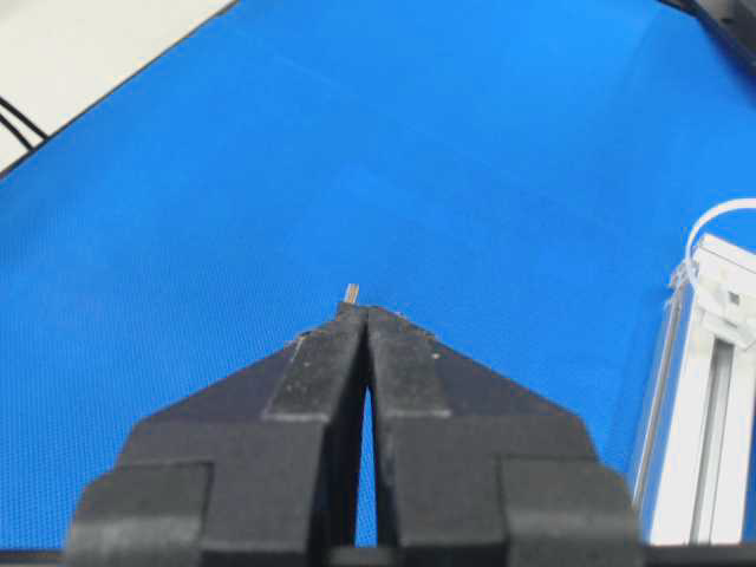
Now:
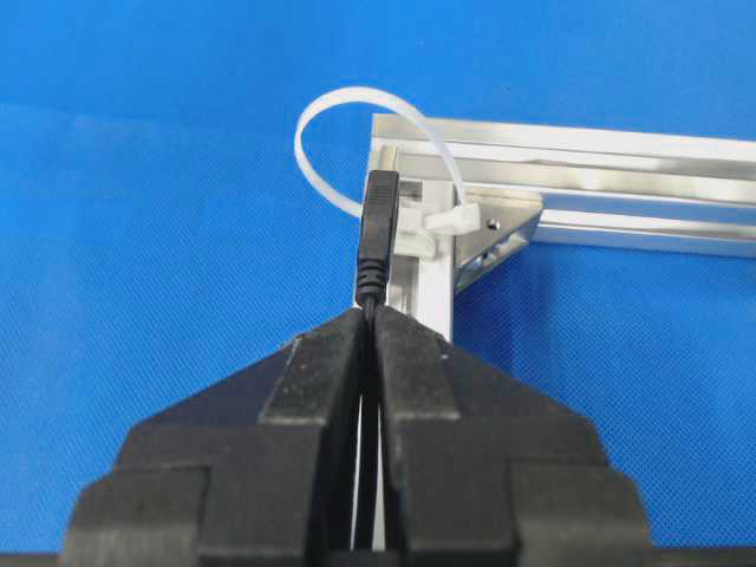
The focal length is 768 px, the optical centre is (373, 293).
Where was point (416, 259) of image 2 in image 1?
[730, 346]
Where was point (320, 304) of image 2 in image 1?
[621, 357]
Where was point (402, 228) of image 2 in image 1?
[726, 320]
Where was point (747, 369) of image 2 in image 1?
out of view
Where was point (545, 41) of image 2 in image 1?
out of view
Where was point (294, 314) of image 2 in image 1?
[601, 356]
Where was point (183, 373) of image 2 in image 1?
[513, 363]
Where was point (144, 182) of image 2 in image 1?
[501, 219]
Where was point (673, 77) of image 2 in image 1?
out of view
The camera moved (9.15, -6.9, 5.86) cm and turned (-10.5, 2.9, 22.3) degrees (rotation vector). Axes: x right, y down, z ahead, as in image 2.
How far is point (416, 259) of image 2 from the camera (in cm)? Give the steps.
Match in image 1: (730, 346)
Lens distortion: small
Without the rotation = (730, 346) rotated by (10.5, -2.9, -22.3) degrees = (658, 76)
Shift in x = 658 - 416 = 242 px
Pixels from centre = 658 - 373 = 285 px
Depth = (focal length · move right - pixels from centre · move ahead) / shift = (768 · 9.15 - 285 · 5.86) / 242 = (7027.2 - 1670.1) / 242 = 5357.1 / 242 = 22.1 cm
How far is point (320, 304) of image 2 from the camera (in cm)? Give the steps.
Match in image 1: (621, 357)
Lens distortion: small
Without the rotation = (621, 357) rotated by (10.5, -2.9, -22.3) degrees = (561, 128)
Shift in x = 561 - 320 = 241 px
Pixels from centre = 561 - 373 = 188 px
Depth = (focal length · move right - pixels from centre · move ahead) / shift = (768 · 9.15 - 188 · 5.86) / 241 = (7027.2 - 1101.68) / 241 = 5925.52 / 241 = 24.6 cm
